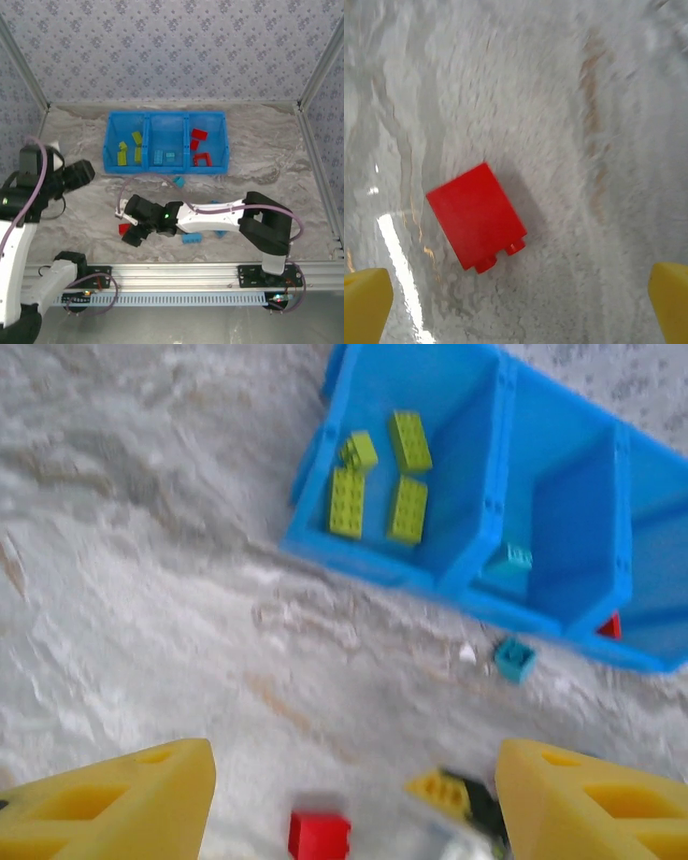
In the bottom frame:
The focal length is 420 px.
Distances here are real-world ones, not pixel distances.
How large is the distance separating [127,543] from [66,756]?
0.544ft

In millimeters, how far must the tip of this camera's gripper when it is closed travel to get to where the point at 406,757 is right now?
322

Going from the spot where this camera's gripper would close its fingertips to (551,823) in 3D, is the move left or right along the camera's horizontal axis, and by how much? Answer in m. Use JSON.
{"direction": "right", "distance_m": 0.032}

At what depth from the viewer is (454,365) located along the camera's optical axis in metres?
0.409

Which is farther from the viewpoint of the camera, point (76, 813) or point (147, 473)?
point (147, 473)

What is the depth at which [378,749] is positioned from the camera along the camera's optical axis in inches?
15.08

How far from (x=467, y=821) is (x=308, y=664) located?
7.02 inches

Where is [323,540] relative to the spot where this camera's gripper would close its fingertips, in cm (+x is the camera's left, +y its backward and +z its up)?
(2.3, -25.3, 8.5)

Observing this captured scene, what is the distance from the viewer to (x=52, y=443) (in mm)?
339

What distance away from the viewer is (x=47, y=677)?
0.995 ft

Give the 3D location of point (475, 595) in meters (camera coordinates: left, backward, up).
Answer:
(-0.118, -0.392, 0.006)

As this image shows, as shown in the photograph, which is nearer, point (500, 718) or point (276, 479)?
point (276, 479)

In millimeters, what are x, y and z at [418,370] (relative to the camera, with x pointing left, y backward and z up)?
(-70, -420, 233)

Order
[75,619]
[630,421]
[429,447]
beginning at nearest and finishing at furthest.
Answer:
[75,619] → [429,447] → [630,421]

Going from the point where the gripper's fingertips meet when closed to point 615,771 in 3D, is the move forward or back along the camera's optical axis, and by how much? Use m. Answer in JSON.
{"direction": "back", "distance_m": 0.021}

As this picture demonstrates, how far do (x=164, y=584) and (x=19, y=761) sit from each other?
15.7 centimetres

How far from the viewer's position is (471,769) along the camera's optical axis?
0.414 m

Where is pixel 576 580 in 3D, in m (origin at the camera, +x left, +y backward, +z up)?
(-0.229, -0.423, 0.023)

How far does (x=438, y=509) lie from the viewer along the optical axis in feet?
1.344

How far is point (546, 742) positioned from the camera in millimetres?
455

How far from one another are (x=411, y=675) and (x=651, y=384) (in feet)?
1.863

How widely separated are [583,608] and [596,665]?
0.479 feet

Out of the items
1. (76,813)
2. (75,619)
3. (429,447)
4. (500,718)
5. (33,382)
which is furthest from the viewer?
(429,447)

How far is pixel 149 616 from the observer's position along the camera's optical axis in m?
0.338

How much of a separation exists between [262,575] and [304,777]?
17.8cm

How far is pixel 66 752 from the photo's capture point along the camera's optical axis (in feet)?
0.976
